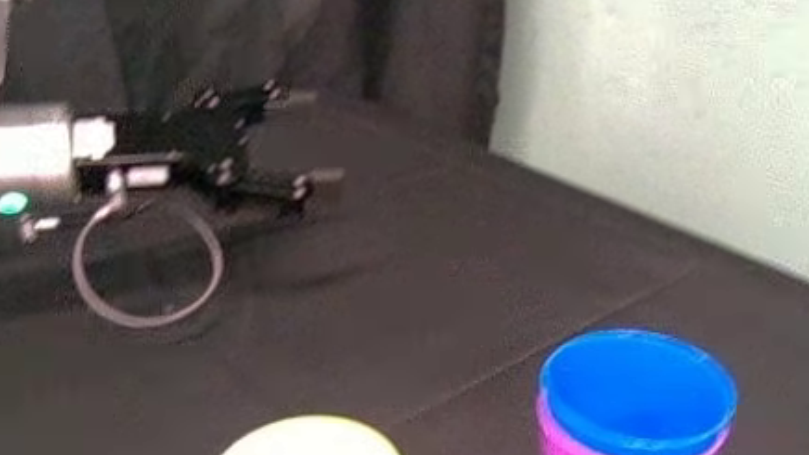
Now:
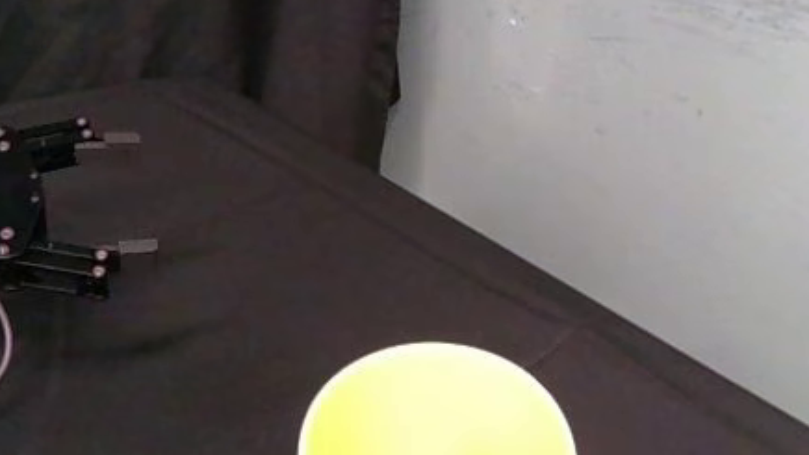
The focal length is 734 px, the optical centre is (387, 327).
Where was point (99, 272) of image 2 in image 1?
[298, 195]
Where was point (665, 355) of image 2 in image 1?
[784, 278]
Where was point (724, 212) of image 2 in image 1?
out of view
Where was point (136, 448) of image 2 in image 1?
[326, 350]
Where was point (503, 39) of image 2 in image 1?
[601, 38]
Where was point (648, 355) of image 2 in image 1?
[768, 278]
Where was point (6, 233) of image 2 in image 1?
[227, 163]
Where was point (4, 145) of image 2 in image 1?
[214, 102]
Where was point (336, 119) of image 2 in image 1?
[446, 121]
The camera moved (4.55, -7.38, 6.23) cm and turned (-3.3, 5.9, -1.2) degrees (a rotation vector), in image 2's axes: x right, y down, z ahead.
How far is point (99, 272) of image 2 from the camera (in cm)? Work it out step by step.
Match in image 1: (298, 195)
Lens distortion: small
Without the rotation = (298, 195) rotated by (3.3, -5.9, 1.2) degrees = (222, 145)
Disparity in y = 145 - 272 = -127 px
Pixels from centre = 145 - 327 = -182 px
Depth = (focal length · move down - pixels from centre · move ahead) / disparity = (734 · (-7.38) - (-182) · 6.23) / (-127) = (-5416.92 - (-1133.86)) / (-127) = -4283.06 / (-127) = 33.7 cm
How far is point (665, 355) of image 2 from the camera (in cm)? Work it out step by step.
Match in image 1: (784, 278)
Lens distortion: small
Without the rotation = (784, 278) rotated by (3.3, -5.9, 1.2) degrees = (694, 246)
Disparity in y = 246 - 355 = -109 px
Pixels from centre = 246 - 327 = -81 px
Depth = (focal length · move down - pixels from centre · move ahead) / disparity = (734 · (-7.38) - (-81) · 6.23) / (-109) = (-5416.92 - (-504.63)) / (-109) = -4912.29 / (-109) = 45.1 cm
